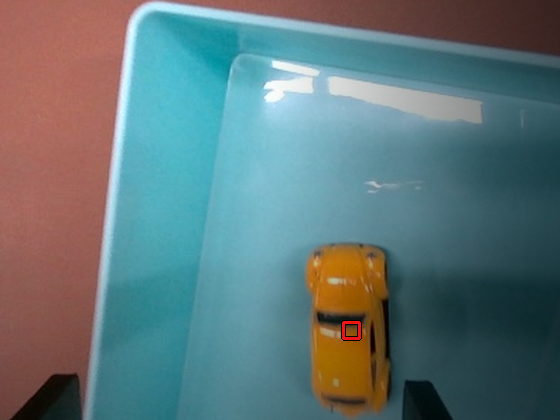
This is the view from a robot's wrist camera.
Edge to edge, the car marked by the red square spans 4.5cm.
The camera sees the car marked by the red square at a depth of 30.4cm.
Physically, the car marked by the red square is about 10.1cm in length.
